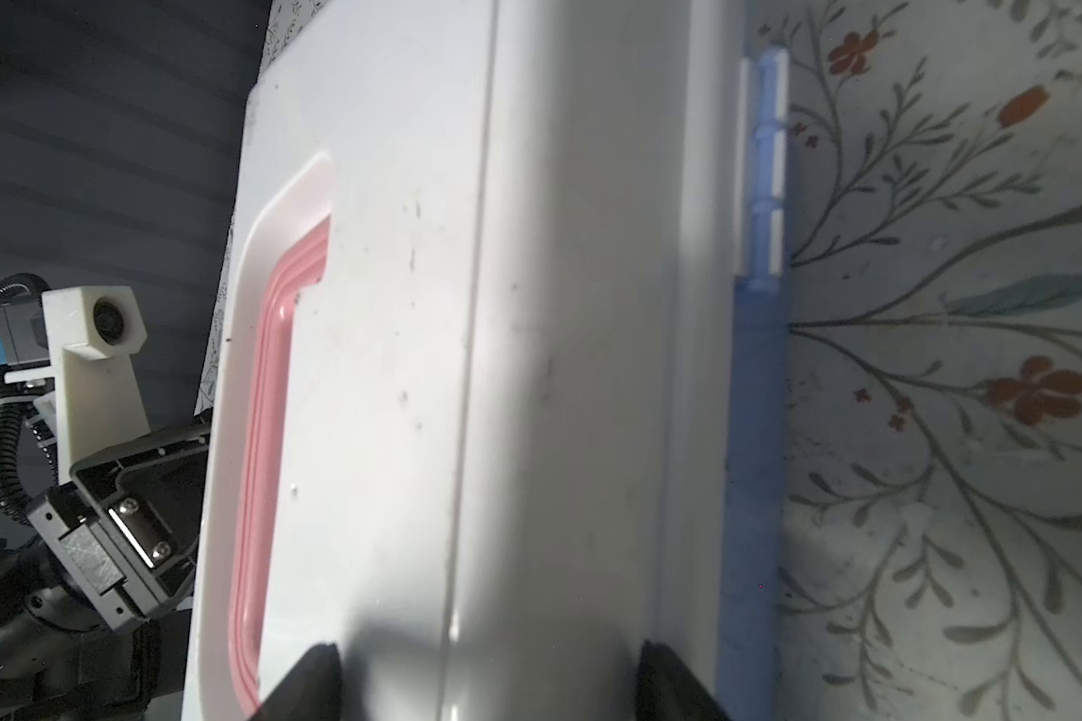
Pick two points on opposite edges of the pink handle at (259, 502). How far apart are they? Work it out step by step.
Physical size ~ 12.8 cm
Edge pixels: (233, 683), (299, 240)
Size in pixels = sqrt((299 - 233)**2 + (683 - 240)**2) = 448 px
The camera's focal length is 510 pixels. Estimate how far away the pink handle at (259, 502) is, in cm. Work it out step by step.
Distance = focal length * physical size / size in pixels = 510 * 12.8 / 448 = 14.6 cm
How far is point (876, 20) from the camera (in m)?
0.153
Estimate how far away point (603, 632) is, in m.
0.084
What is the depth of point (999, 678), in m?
0.121
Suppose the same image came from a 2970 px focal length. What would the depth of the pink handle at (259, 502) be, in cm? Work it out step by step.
Distance = focal length * physical size / size in pixels = 2970 * 12.8 / 448 = 84.9 cm
